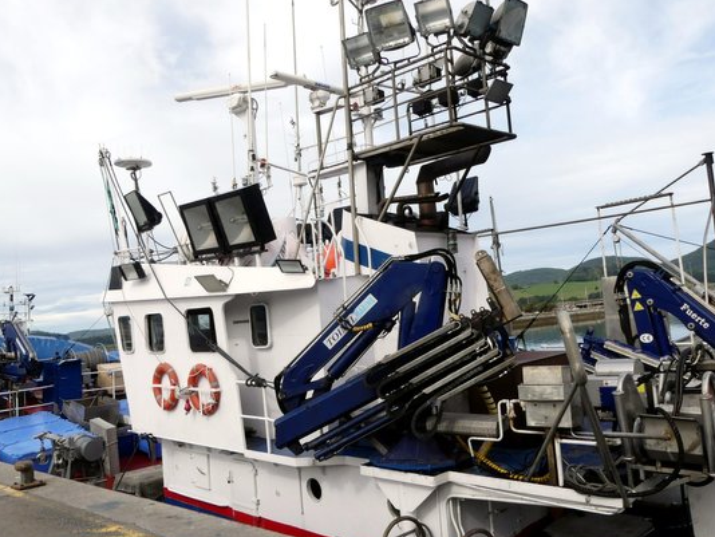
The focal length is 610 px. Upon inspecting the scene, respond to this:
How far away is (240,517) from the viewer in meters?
8.13

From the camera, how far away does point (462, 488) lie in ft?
19.3

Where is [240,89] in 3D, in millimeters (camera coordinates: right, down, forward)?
(-1948, -2984, 9956)

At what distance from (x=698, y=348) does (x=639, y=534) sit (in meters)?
1.82

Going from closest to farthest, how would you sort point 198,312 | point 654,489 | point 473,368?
point 654,489 < point 473,368 < point 198,312

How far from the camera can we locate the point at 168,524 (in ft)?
20.1

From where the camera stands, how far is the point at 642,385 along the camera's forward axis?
216 inches

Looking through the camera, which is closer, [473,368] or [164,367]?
[473,368]

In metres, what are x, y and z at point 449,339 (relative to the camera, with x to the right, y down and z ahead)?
(0.87, 0.67, 5.86)

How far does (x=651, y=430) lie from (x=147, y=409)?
22.4ft

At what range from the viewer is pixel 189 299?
8.16 meters

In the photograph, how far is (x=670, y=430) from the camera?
4786 millimetres

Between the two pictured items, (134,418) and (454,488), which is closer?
(454,488)

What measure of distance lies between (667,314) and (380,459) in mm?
3797

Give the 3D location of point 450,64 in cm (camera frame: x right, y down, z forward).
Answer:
(112, -246, 732)

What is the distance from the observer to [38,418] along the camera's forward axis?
43.5 ft

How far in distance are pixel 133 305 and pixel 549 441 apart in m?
6.38

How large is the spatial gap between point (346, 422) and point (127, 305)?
4.43m

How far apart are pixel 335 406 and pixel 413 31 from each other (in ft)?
15.0

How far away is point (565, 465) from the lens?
17.8 feet

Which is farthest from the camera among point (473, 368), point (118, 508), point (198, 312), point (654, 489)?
point (198, 312)

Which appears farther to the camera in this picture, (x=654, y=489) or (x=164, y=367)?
(x=164, y=367)

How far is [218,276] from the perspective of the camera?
769 cm
